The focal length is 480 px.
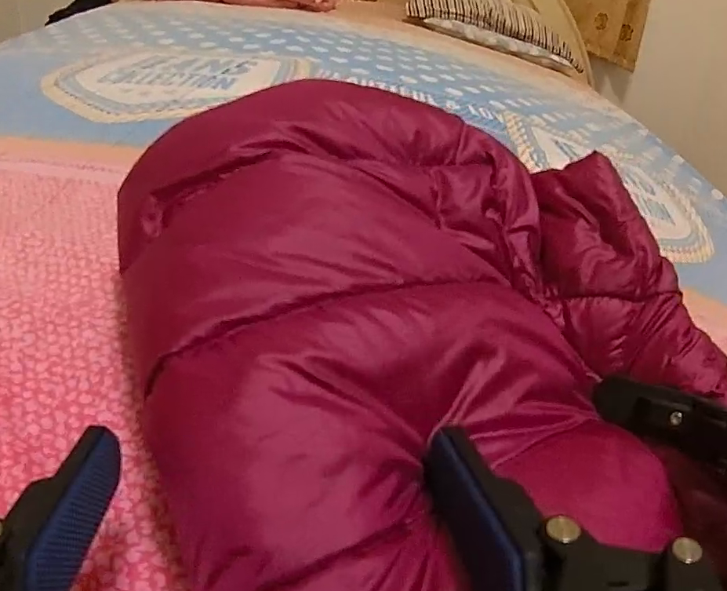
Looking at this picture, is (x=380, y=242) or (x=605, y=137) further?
(x=605, y=137)

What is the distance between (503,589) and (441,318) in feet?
0.234

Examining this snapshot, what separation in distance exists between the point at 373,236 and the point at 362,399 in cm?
4.7

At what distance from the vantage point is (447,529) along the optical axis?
95 millimetres

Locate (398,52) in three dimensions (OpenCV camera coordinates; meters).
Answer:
(0.076, -0.420, 0.763)

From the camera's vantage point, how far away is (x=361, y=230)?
0.131 m

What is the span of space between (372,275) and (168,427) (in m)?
0.064

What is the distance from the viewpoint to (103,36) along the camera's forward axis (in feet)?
1.949

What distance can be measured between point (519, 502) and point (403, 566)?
0.025m

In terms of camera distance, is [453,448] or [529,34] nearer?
[453,448]

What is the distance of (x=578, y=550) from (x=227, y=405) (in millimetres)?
76

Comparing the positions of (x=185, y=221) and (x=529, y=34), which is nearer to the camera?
(x=185, y=221)

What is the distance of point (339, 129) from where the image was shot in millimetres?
154

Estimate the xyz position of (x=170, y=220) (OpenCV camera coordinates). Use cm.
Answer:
(-5.9, -2.4, 13.8)

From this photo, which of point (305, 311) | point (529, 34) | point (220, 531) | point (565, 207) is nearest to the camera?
point (220, 531)

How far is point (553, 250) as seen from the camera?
0.615 feet

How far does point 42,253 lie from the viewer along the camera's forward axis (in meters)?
0.194

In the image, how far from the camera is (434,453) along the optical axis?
10.5cm

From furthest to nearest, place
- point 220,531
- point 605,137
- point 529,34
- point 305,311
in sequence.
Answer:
point 529,34, point 605,137, point 305,311, point 220,531

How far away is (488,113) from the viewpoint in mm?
569

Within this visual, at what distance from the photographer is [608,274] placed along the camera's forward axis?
0.175 meters

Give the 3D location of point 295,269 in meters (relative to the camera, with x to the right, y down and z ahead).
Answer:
(-0.017, -0.007, 0.119)

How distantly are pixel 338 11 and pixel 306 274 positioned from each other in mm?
1307
